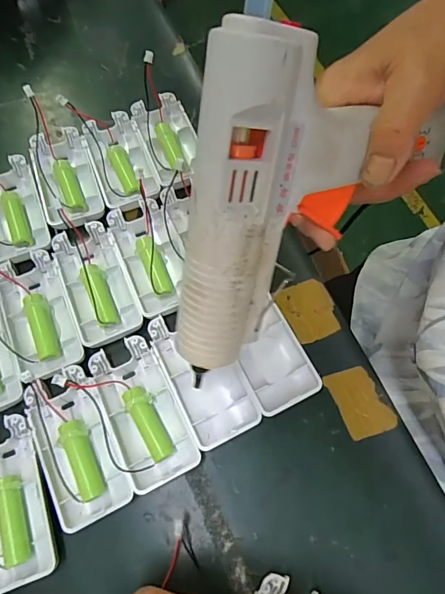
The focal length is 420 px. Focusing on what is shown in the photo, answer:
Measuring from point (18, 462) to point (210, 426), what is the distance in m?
0.126

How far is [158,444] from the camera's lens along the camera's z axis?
0.264 meters

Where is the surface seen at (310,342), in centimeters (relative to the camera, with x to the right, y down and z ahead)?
(6.3, 3.2, 30.0)

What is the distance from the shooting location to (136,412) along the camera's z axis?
272 mm

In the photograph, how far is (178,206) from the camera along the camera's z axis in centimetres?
33.6

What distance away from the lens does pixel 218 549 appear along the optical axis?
0.254m

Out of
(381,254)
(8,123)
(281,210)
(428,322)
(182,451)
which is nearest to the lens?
(281,210)

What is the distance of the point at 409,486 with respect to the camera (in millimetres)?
263

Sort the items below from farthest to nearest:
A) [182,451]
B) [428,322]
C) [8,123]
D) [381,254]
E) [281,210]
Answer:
[381,254]
[8,123]
[182,451]
[428,322]
[281,210]

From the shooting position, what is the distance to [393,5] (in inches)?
60.06

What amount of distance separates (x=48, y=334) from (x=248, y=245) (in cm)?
16.7

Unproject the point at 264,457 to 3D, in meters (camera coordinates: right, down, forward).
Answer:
(0.027, 0.105, 0.275)

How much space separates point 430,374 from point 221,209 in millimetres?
147

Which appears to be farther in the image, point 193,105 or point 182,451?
point 193,105

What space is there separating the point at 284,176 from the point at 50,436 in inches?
8.41

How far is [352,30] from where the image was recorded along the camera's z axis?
150.5 cm

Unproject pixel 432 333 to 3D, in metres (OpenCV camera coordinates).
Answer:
(0.120, 0.021, 0.239)

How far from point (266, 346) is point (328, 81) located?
6.70 inches

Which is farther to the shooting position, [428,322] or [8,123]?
[8,123]

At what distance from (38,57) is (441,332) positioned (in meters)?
0.426

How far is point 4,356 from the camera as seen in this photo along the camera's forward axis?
287 mm

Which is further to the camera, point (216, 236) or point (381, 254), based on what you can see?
point (381, 254)

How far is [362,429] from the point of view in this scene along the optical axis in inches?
10.91
